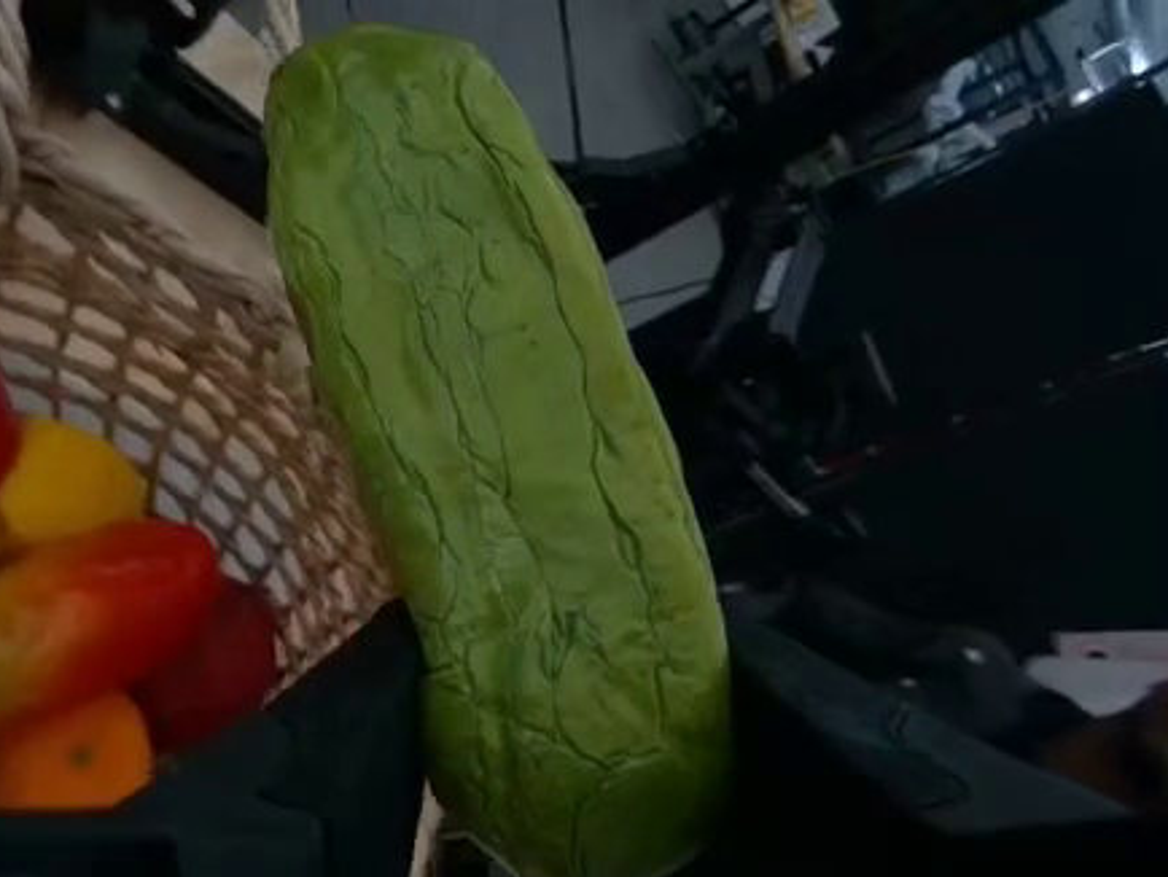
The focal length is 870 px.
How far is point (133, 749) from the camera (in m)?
0.336
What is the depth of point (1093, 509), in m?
2.068
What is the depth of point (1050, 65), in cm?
332.6
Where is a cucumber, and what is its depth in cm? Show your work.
Pixel: (475, 375)
Endpoints: (364, 496), (656, 412)
Apparent size = sqrt((656 - 364)^2 + (496 - 412)^2) = 304 px
Physical size: about 3.2 cm
Distance = focal length * physical size / apparent size = 870 * 3.2 / 304 = 9.2 cm
